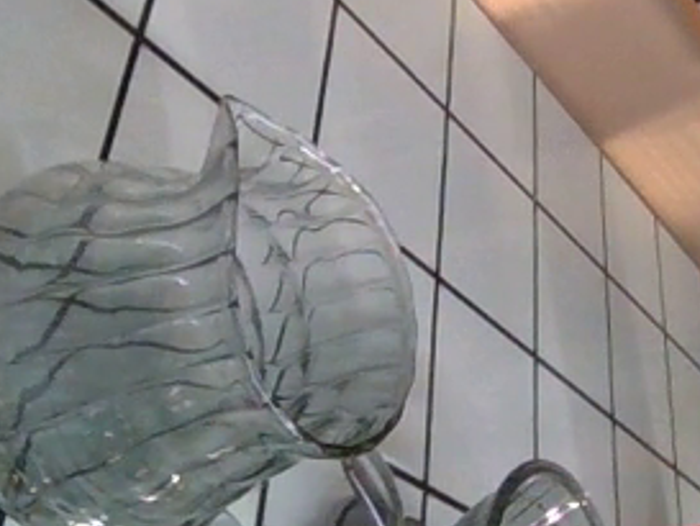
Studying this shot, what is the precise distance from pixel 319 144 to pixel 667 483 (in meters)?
0.379

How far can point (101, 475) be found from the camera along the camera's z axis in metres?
0.255

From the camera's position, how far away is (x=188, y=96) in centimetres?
37.2

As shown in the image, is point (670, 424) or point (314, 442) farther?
point (670, 424)

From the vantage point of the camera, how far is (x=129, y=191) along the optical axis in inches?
10.43

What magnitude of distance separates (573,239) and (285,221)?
0.392 metres

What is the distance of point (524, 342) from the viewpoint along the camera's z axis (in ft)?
1.817

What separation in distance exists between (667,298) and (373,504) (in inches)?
21.58

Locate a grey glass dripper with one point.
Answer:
[173, 357]

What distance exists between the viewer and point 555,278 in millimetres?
605

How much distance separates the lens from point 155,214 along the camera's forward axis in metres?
0.250

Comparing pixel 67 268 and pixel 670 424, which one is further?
pixel 670 424

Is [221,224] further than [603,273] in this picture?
No

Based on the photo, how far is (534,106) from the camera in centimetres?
64.0

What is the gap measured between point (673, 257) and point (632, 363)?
0.524 feet

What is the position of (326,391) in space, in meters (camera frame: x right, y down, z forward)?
(-0.006, 0.035, 0.288)

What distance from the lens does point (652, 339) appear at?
0.719 m

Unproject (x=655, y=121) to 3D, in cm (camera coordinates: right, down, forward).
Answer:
(21.3, -9.9, 69.8)
